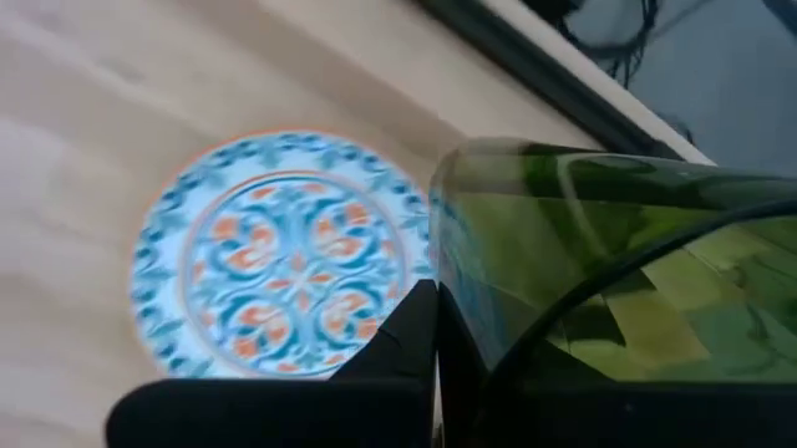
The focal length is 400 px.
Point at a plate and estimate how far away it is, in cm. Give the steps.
Position in the image: (280, 255)
Edge pixels: (135, 253), (428, 256)
Span in the image = √((428 − 135)² + (256 − 253)²) = 293 px
Real span ≈ 18.5 cm
Distance = focal length × real span / span in the image = 400 × 18.5 / 293 = 25.3 cm
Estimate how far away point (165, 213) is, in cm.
23.9
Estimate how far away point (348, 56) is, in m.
0.255
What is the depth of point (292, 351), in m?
0.282
